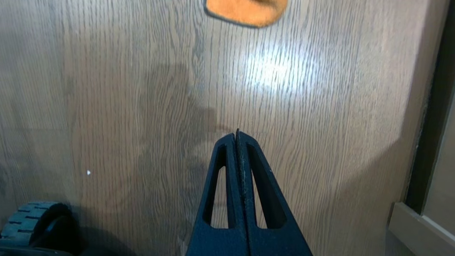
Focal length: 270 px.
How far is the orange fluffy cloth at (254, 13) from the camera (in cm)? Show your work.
Real span ≈ 11.9 cm
Endpoints: (208, 13), (282, 13)
Span in pixels = 282 − 208 = 74 px
Depth = focal length × real span ÷ span in pixels = 270 × 11.9 ÷ 74 = 43.4 cm
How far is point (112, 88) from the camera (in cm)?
48.4
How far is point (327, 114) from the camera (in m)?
0.48
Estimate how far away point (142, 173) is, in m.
0.52
